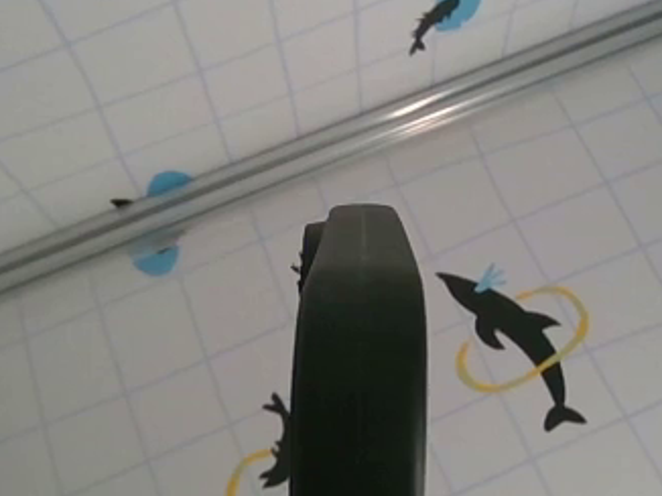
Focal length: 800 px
Question: What's the depth to point (x=380, y=342), in cm? Reply in plain English.
Answer: Measured from the camera, point (x=380, y=342) is 6.7 cm away.

Question: What's the depth to point (x=104, y=261), in cm? Reply in plain English.
Answer: Measured from the camera, point (x=104, y=261) is 80.0 cm away.

Question: What's the depth to point (x=216, y=281), in cm? Reply in plain English.
Answer: Measured from the camera, point (x=216, y=281) is 78.4 cm away.

Question: What's the depth to point (x=289, y=129), in cm? Reply in plain English.
Answer: Measured from the camera, point (x=289, y=129) is 79.2 cm away.

Question: What's the depth to point (x=650, y=133), in cm? Reply in plain English.
Answer: Measured from the camera, point (x=650, y=133) is 82.2 cm away.

